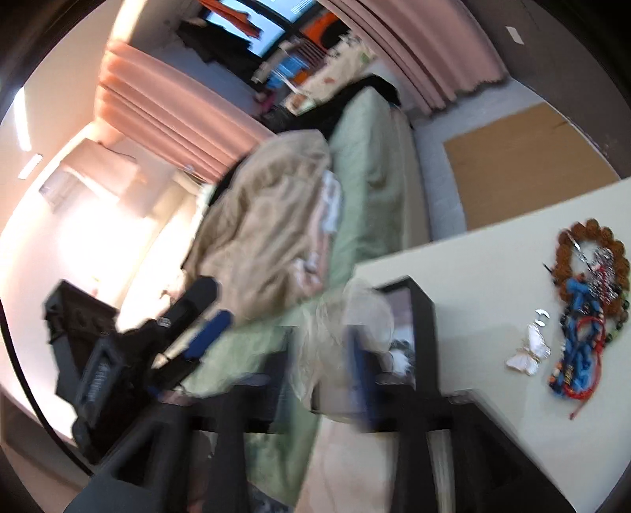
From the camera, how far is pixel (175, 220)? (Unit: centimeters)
197.0 centimeters.
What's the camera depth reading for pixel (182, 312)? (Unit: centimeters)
11.2 centimeters.
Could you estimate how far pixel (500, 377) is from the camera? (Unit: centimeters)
14.0 centimeters.
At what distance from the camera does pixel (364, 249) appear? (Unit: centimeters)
40.4 centimeters.
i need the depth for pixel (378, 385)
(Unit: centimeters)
7.5 centimeters.
